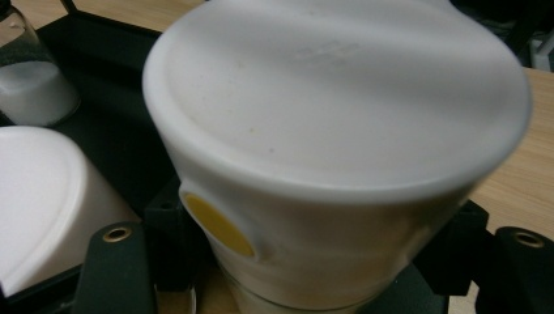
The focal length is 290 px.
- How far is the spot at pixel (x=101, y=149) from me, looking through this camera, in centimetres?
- 24.0 centimetres
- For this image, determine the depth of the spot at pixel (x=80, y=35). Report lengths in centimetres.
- 35.3 centimetres
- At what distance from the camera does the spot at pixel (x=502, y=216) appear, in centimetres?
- 19.9 centimetres
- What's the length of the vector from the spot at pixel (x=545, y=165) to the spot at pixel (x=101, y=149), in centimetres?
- 36.1 centimetres
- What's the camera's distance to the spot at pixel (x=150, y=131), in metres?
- 0.250 metres
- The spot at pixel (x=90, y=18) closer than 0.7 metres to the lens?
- Yes
